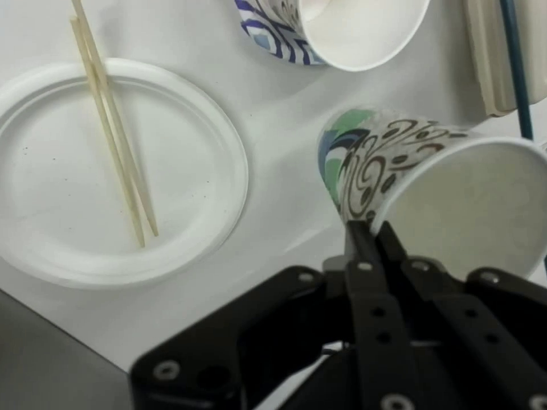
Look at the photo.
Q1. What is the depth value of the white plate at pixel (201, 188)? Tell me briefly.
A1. Measured from the camera, the white plate at pixel (201, 188) is 407 millimeters away.

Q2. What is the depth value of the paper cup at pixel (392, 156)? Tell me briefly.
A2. Measured from the camera, the paper cup at pixel (392, 156) is 166 millimeters away.

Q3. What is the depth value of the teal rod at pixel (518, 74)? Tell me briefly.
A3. Measured from the camera, the teal rod at pixel (518, 74) is 323 millimeters away.

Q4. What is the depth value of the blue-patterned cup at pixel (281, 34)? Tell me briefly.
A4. Measured from the camera, the blue-patterned cup at pixel (281, 34) is 327 millimeters away.

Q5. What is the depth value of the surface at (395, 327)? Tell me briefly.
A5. Measured from the camera, the surface at (395, 327) is 91 millimeters away.

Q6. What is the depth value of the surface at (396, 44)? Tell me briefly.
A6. Measured from the camera, the surface at (396, 44) is 250 millimeters away.

